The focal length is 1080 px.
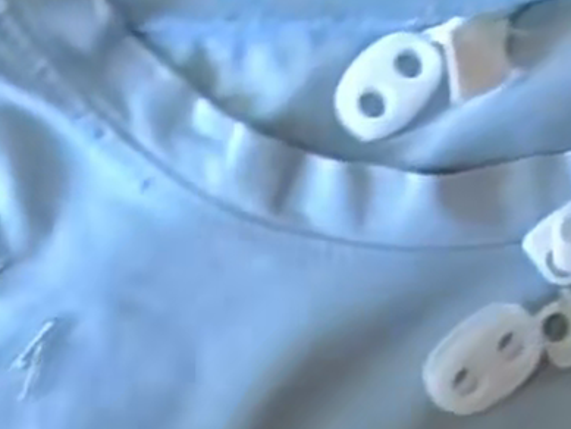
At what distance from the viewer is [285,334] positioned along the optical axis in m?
0.20

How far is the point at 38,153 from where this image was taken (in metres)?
0.20

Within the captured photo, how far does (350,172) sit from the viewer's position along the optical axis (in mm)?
202

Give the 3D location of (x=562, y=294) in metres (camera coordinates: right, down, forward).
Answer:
(0.050, 0.014, 0.203)

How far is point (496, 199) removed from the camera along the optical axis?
20.3 cm

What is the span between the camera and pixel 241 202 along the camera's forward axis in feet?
0.66

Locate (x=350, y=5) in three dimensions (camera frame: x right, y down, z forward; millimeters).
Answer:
(12, -41, 209)

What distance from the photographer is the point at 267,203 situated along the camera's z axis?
203 millimetres

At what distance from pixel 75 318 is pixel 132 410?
2.1 centimetres

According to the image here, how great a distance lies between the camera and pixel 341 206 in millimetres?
203

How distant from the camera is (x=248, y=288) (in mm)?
205

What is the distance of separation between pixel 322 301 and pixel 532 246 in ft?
0.13

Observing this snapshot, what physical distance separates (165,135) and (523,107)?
0.219 feet

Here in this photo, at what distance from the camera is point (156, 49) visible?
21.0 cm

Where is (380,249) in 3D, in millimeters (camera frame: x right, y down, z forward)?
(17, 6, 203)
